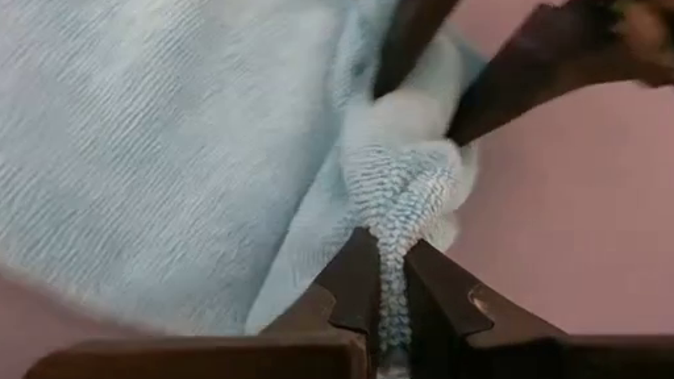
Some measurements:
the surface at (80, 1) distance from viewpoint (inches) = 5
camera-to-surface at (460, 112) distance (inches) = 7
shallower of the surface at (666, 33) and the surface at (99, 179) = surface at (99, 179)
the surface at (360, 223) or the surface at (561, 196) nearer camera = surface at (360, 223)
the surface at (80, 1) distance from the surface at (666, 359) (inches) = 7
